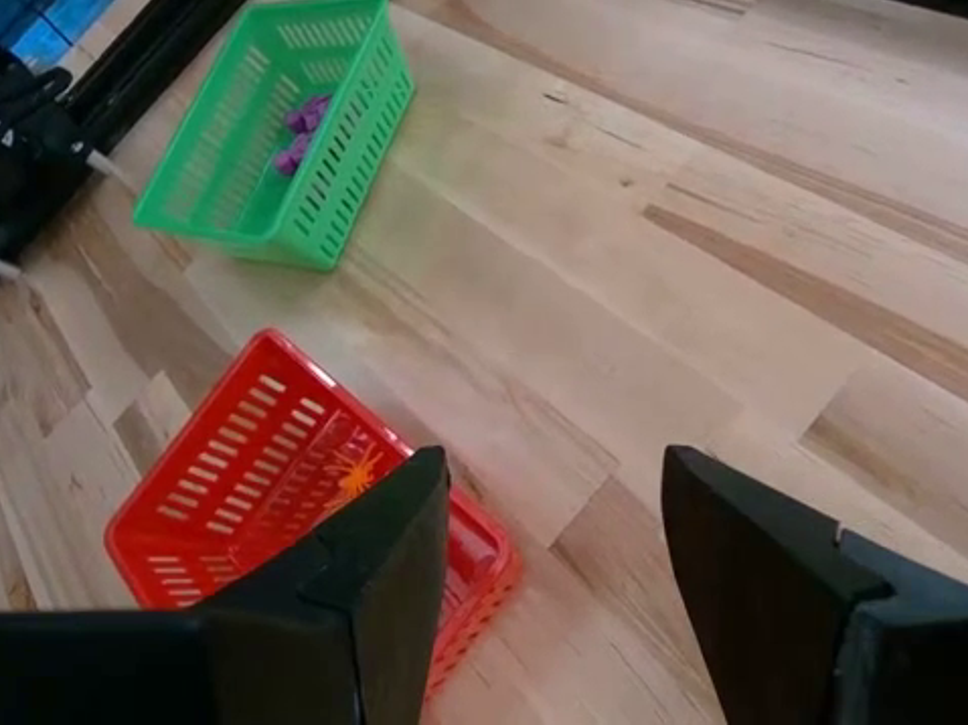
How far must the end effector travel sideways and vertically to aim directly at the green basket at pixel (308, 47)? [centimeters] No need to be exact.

You'd go 12 cm left and 9 cm up.

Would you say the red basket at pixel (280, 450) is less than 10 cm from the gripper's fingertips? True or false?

False.

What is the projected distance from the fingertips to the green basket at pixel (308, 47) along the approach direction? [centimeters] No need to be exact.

Looks like 32 cm.

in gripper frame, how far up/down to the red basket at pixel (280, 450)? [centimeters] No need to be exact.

Go 9 cm down.

